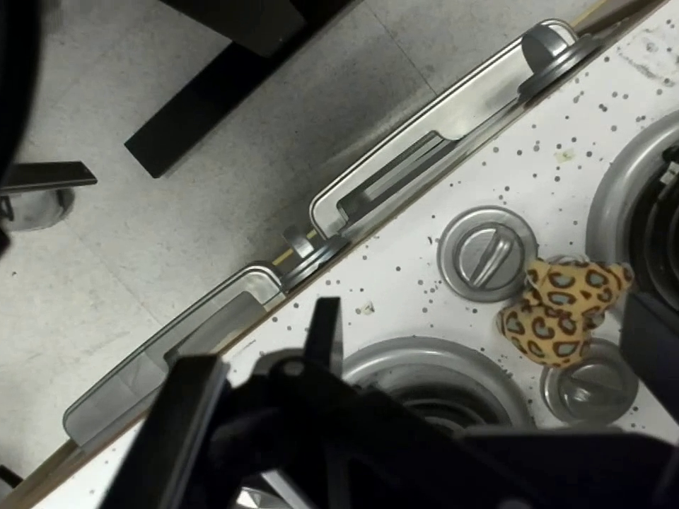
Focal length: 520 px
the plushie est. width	1.8 in
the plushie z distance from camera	10.0 in
